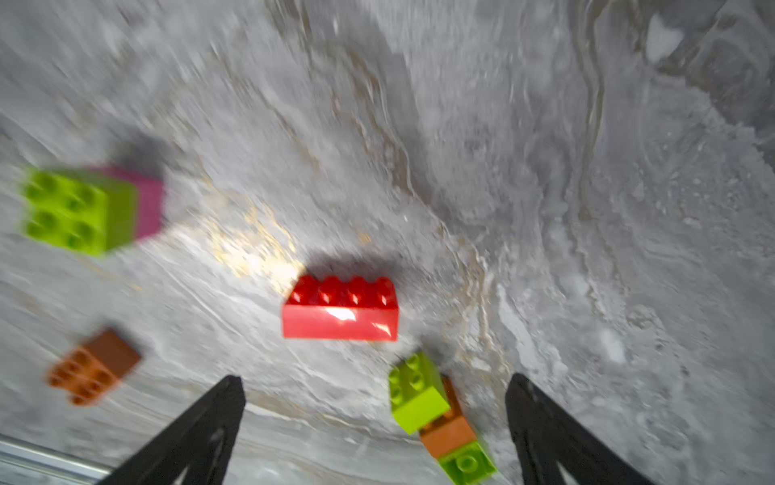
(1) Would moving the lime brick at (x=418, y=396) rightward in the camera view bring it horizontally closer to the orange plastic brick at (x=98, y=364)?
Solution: no
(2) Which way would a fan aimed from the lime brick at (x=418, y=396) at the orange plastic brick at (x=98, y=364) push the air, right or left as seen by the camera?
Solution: left
